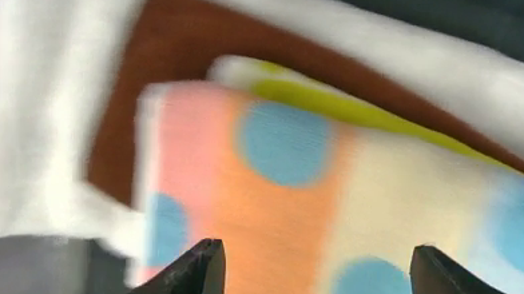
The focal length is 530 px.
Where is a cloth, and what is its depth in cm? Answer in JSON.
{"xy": [270, 82], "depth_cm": 25.1}
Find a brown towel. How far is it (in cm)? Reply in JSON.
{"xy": [185, 31], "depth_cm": 27.1}
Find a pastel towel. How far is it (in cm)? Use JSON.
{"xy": [321, 205], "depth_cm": 24.7}
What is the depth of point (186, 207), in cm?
26.2
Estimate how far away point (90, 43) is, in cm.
28.9
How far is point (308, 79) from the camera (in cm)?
25.5
